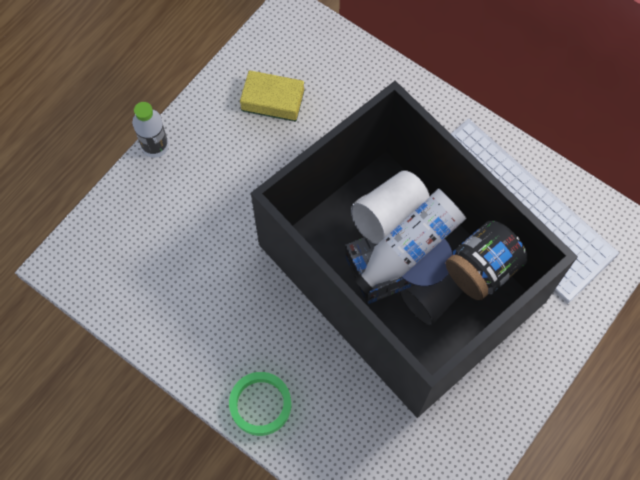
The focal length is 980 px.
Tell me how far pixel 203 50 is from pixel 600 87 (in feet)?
3.810

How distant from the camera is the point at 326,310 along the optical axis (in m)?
1.603

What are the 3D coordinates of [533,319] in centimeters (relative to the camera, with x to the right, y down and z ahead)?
(35.9, 13.4, 164.8)

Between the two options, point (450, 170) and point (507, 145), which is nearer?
point (450, 170)

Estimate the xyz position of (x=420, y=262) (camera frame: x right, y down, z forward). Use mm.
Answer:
(158, 35, 1544)

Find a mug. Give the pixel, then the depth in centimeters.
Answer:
(388,206), 150.8 centimeters

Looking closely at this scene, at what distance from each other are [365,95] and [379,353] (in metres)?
0.535

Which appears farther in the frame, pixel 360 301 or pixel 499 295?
pixel 499 295

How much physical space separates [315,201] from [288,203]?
3.86 inches

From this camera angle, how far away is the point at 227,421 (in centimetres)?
158.4

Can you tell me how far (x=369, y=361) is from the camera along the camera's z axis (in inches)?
62.76

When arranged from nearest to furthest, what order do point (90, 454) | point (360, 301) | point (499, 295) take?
1. point (360, 301)
2. point (499, 295)
3. point (90, 454)

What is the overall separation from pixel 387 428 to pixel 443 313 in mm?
217

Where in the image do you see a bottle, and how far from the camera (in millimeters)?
(150,130), 1670 millimeters

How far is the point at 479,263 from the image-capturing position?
1473 mm

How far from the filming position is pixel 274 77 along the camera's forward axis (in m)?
1.776

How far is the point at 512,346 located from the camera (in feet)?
5.350

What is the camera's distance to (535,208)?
1.707 m

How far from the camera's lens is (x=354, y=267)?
5.130 ft
